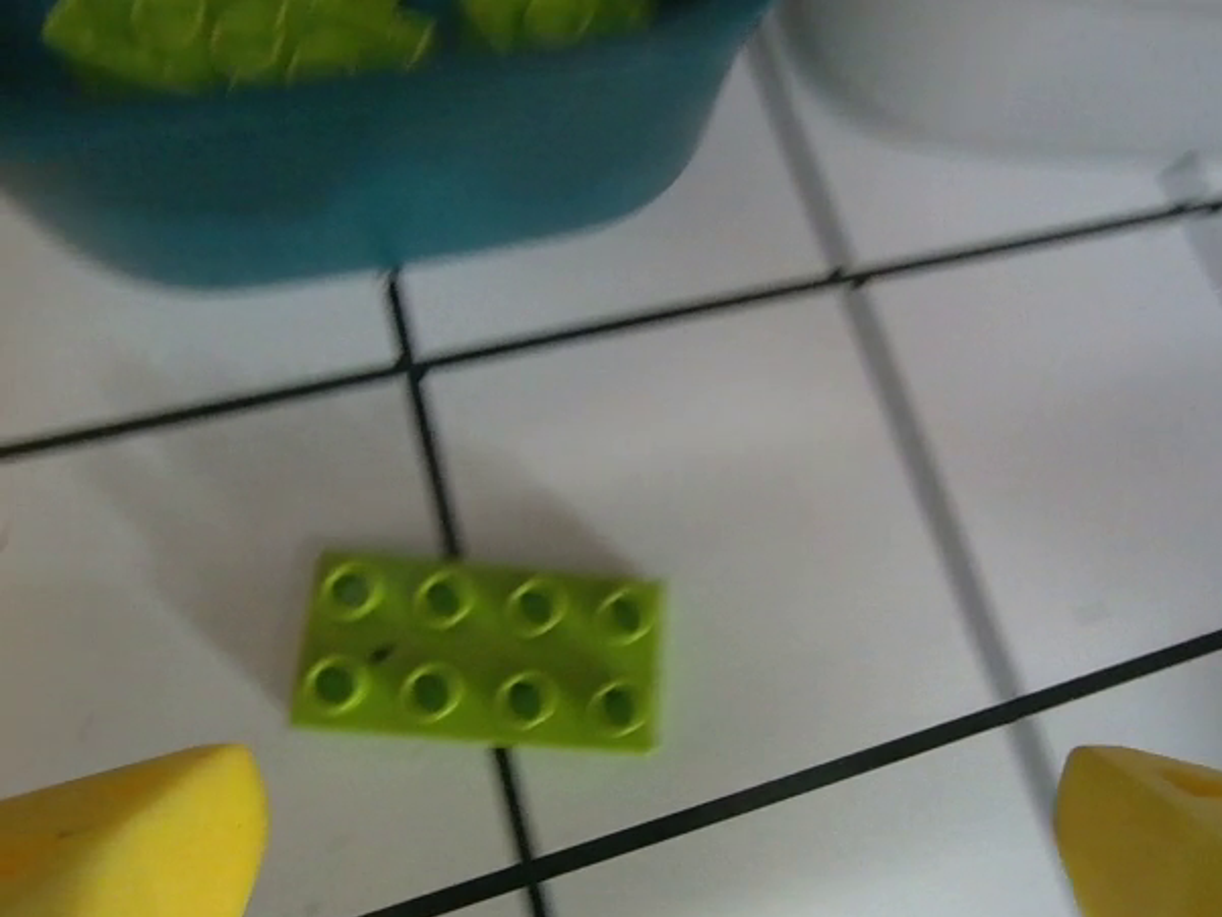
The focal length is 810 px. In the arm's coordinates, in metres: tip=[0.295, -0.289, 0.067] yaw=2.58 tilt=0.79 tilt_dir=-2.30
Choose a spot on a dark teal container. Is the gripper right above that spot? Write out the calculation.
Dark teal container: at (367, 184)
Going straight down, the gripper lands at: (605, 774)
Offset right in the image ≈ -0.045 m
Offset up in the image ≈ 0.090 m
Image right, in the arm's axes = (cos(yaw), sin(yaw)) = (cos(2.58), sin(2.58)) = (-0.846, 0.533)
Image up, in the arm's axes = (-sin(yaw), cos(yaw)) = (-0.533, -0.846)
Move = offset right · image right + offset up · image up = -0.045 · (-0.846, 0.533) + 0.090 · (-0.533, -0.846) = (-0.010, -0.100) m
New position = tip + move = (0.295, -0.289) + (-0.010, -0.100) = (0.285, -0.389) m
Length of the move = √((-0.010)² + (-0.100)²) = 0.100 m
Lined up (within 0.02 m)? 0.100 ≥ 0.02, so no
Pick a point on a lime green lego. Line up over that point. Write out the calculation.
Lime green lego: at (484, 655)
Going straight down, the gripper lands at: (605, 774)
Offset right in the image ≈ -0.023 m
Offset up in the image ≈ 0.020 m
Image right, in the arm's axes = (cos(yaw), sin(yaw)) = (cos(2.58), sin(2.58)) = (-0.846, 0.533)
Image up, in the arm's axes = (-sin(yaw), cos(yaw)) = (-0.533, -0.846)
Move = offset right · image right + offset up · image up = -0.023 · (-0.846, 0.533) + 0.020 · (-0.533, -0.846) = (0.009, -0.029) m
New position = tip + move = (0.295, -0.289) + (0.009, -0.029) = (0.304, -0.318) m
Length of the move = √(0.009² + (-0.029)²) = 0.030 m
Lined up already (within 0.02 m)? 0.030 ≥ 0.02, so no
